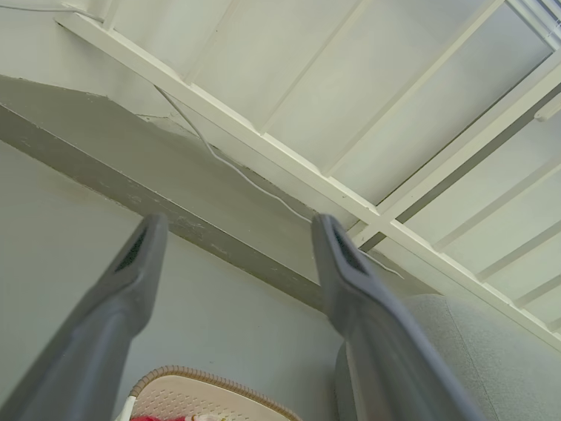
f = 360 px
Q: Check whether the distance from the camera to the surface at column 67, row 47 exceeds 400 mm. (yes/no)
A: yes
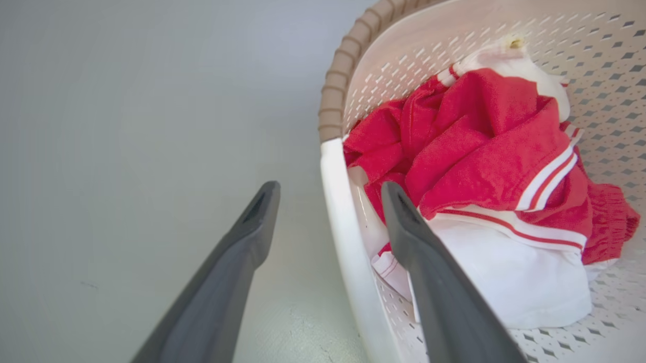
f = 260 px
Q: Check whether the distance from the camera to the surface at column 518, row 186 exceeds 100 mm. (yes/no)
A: yes
